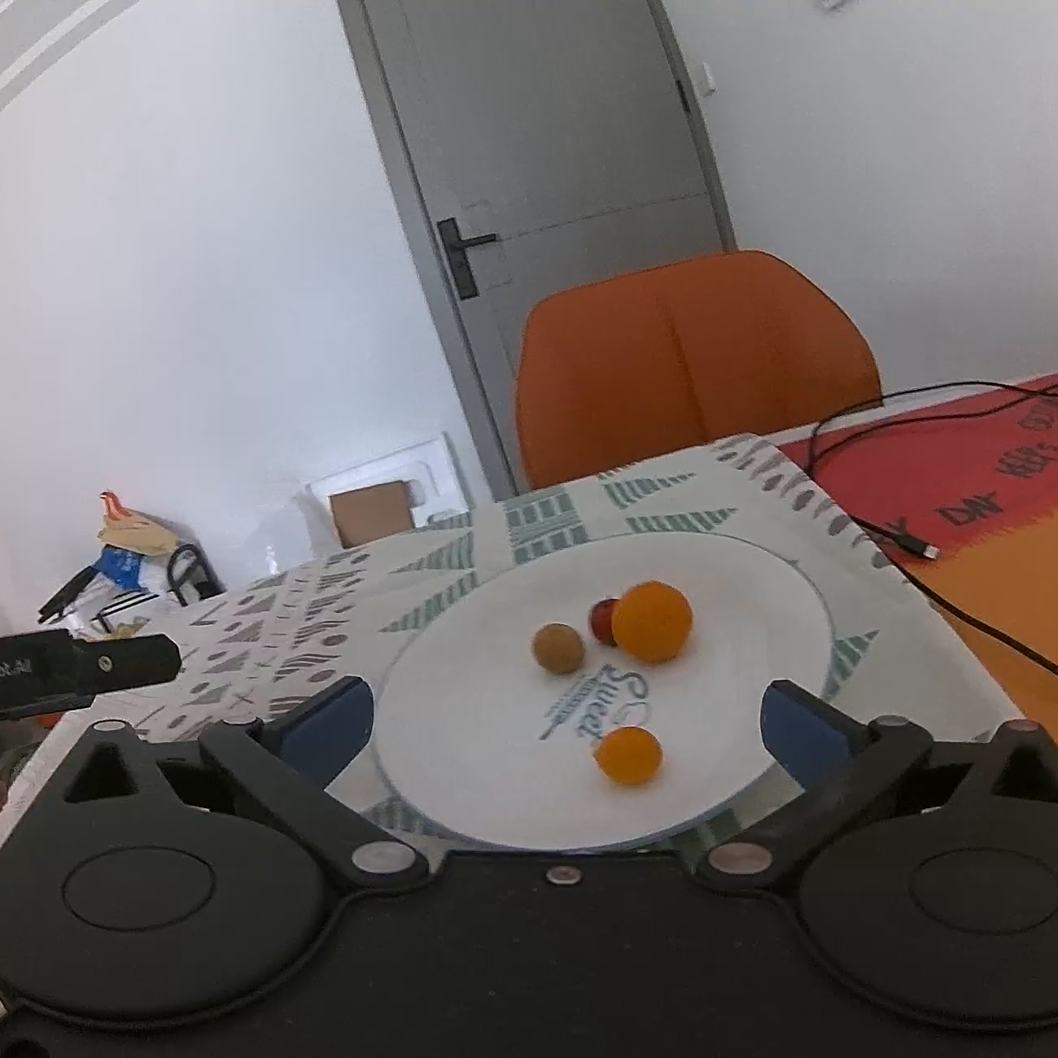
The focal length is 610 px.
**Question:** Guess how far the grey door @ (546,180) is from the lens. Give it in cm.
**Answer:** It's 145.8 cm away.

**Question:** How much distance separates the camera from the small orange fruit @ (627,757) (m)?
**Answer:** Looks like 0.225 m.

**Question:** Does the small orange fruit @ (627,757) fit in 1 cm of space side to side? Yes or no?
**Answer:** no

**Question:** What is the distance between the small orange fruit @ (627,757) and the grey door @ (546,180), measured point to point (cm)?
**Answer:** About 163.2 cm.

